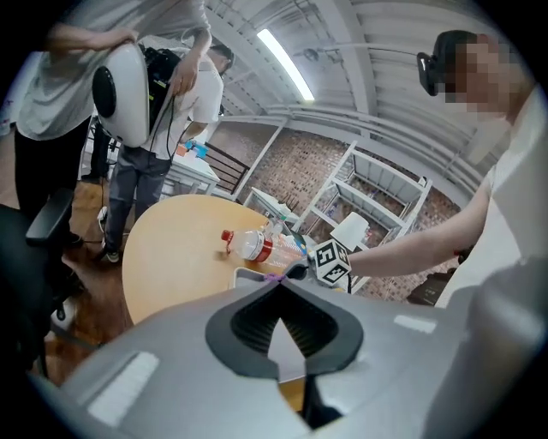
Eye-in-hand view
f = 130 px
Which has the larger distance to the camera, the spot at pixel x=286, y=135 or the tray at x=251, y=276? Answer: spot at pixel x=286, y=135
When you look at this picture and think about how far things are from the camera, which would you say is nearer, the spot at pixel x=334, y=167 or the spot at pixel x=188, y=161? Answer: spot at pixel x=188, y=161
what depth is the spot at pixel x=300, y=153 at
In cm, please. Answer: 246
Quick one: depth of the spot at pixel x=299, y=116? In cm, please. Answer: 248
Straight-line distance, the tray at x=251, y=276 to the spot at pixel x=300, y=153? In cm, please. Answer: 265
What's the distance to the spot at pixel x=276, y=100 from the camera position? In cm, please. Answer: 256
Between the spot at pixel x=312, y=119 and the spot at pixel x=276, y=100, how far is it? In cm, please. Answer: 110
